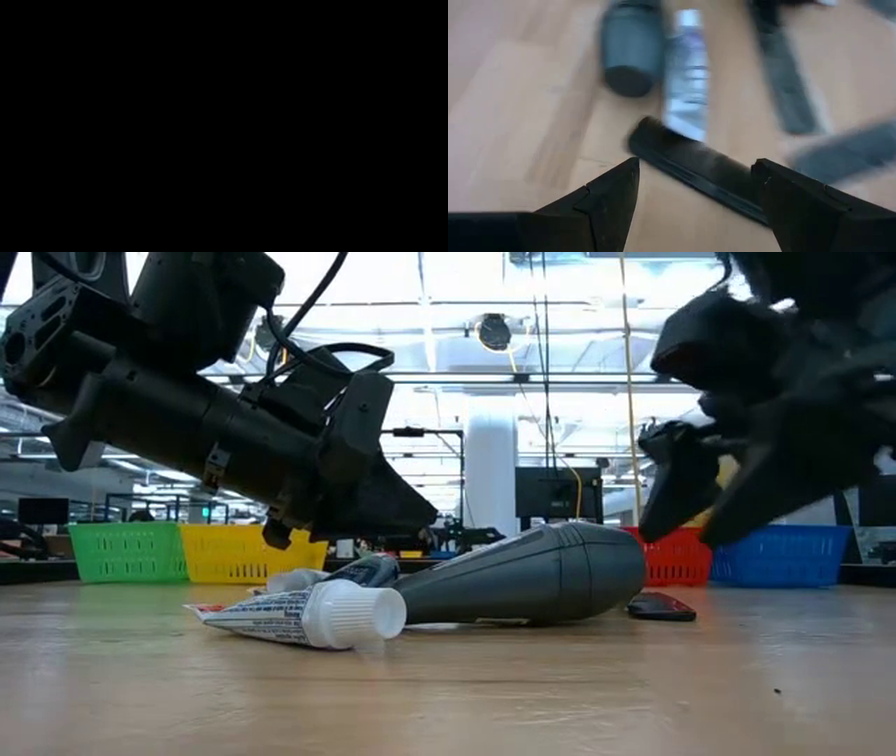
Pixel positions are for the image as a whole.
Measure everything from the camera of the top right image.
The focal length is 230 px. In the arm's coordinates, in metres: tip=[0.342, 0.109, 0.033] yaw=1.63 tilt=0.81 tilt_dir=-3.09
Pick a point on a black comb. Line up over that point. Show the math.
Black comb: pixel (693, 165)
Spot straight below the gripper: (689, 183)
Offset right in the image ≈ 0.003 m
Offset up in the image ≈ 0.012 m
Image right, in the arm's axes = (cos(yaw), sin(yaw)) = (cos(1.63), sin(1.63)) = (-0.059, 0.998)
Image up, in the arm's axes = (-sin(yaw), cos(yaw)) = (-0.998, -0.059)
Move = offset right · image right + offset up · image up = 0.003 · (-0.059, 0.998) + 0.012 · (-0.998, -0.059) = (-0.012, 0.002) m
New position = tip + move = (0.342, 0.109) + (-0.012, 0.002) = (0.330, 0.111) m
Distance to move = √((-0.012)² + 0.002²) = 0.012 m
Lined up to begin with (within 0.02 m)? 0.012 < 0.02, so yes
